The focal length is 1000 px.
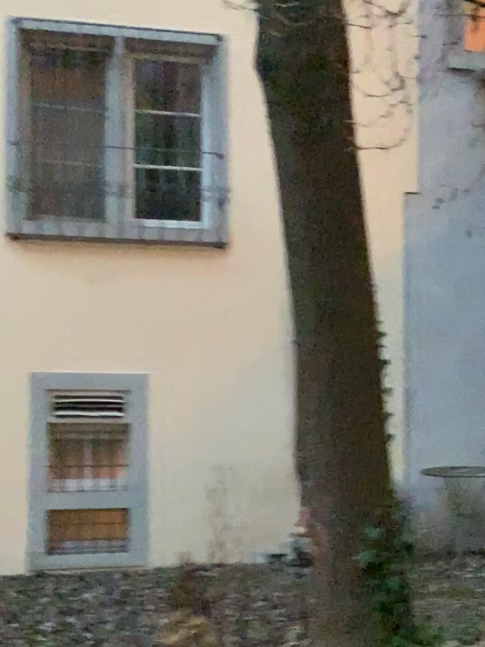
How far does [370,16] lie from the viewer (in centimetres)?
360

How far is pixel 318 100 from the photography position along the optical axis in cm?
366

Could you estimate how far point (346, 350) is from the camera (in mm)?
3715

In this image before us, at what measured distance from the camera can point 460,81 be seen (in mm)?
3693

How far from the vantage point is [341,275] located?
372 centimetres

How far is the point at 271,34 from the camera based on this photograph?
347 centimetres

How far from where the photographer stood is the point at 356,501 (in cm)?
363

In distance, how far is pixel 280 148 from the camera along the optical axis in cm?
377
